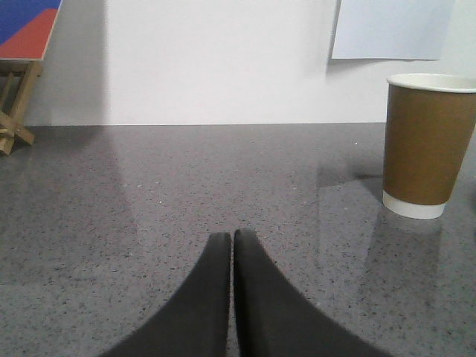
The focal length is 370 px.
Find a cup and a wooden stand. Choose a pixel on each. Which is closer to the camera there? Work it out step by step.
Cup: pixel (428, 145), depth ≈ 33.1 cm
Wooden stand: pixel (15, 104), depth ≈ 52.8 cm
Compare the depths: 33.1 < 52.8
Answer: cup
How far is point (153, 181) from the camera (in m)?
0.418
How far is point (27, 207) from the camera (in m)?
0.363
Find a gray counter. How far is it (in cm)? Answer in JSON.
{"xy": [187, 187], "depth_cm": 40.6}
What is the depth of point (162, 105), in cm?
66.5
